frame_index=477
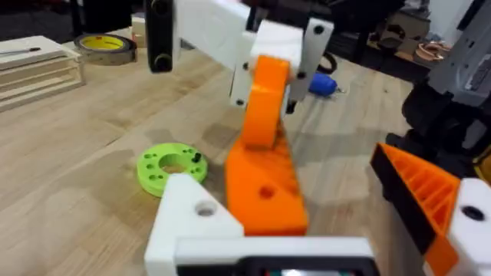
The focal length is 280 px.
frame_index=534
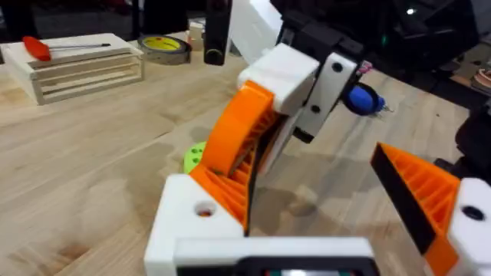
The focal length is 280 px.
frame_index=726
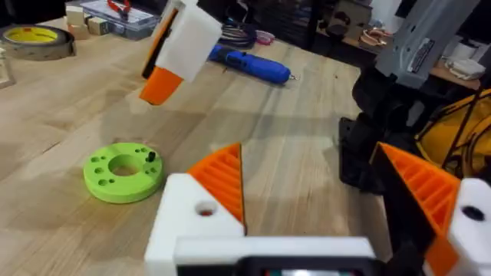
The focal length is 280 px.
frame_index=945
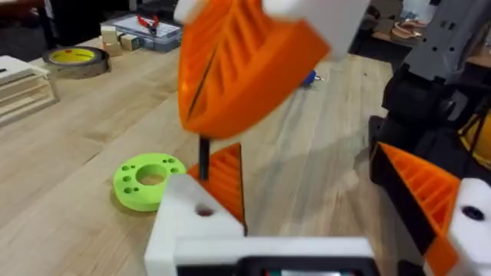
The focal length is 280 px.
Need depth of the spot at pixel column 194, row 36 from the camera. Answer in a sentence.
In this image, the depth of the spot at pixel column 194, row 36 is roughly 12.4 cm.
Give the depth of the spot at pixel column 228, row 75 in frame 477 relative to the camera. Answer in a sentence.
The range from the camera to the spot at pixel column 228, row 75 in frame 477 is 64.0 cm.
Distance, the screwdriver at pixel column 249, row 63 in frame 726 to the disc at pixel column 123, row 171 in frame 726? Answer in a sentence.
The straight-line distance between the screwdriver at pixel column 249, row 63 in frame 726 and the disc at pixel column 123, row 171 in frame 726 is 40.0 cm.
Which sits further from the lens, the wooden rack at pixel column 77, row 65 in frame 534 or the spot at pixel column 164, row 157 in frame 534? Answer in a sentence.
Between the spot at pixel column 164, row 157 in frame 534 and the wooden rack at pixel column 77, row 65 in frame 534, the object deeper in the scene is the wooden rack at pixel column 77, row 65 in frame 534.
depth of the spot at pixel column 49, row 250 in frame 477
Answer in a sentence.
The camera sees the spot at pixel column 49, row 250 in frame 477 at a depth of 26.5 cm.
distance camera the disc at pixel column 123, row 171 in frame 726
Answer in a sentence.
The scene depth at the disc at pixel column 123, row 171 in frame 726 is 34.7 cm.
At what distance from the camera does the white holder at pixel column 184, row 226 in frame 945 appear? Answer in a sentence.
The white holder at pixel column 184, row 226 in frame 945 lies at roughly 13.8 cm from the camera.
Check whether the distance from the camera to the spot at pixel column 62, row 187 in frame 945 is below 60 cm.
yes
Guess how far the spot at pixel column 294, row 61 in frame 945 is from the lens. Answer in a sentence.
Looking through the camera, the spot at pixel column 294, row 61 in frame 945 is about 8.6 cm away.
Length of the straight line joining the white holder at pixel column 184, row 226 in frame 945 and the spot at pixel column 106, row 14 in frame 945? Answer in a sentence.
The vector from the white holder at pixel column 184, row 226 in frame 945 to the spot at pixel column 106, row 14 in frame 945 has a length of 261.7 cm.
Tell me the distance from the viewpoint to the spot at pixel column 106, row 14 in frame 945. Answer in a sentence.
The depth of the spot at pixel column 106, row 14 in frame 945 is 226.8 cm.
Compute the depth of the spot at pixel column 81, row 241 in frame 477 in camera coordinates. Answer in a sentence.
Seen from the camera, the spot at pixel column 81, row 241 in frame 477 lies at a depth of 27.7 cm.
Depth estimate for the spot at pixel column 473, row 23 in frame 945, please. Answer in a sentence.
Measured from the camera, the spot at pixel column 473, row 23 in frame 945 is 33.3 cm away.
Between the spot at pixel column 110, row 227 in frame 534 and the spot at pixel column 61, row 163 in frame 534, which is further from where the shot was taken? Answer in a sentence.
When the spot at pixel column 61, row 163 in frame 534 and the spot at pixel column 110, row 227 in frame 534 are compared by camera distance, the farther is the spot at pixel column 61, row 163 in frame 534.
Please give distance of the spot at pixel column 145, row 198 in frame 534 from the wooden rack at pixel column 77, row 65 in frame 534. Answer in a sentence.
The straight-line distance between the spot at pixel column 145, row 198 in frame 534 and the wooden rack at pixel column 77, row 65 in frame 534 is 27.1 cm.
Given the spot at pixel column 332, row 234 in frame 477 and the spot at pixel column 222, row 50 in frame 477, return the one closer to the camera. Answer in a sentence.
Out of the spot at pixel column 332, row 234 in frame 477 and the spot at pixel column 222, row 50 in frame 477, closest to the camera is the spot at pixel column 222, row 50 in frame 477.
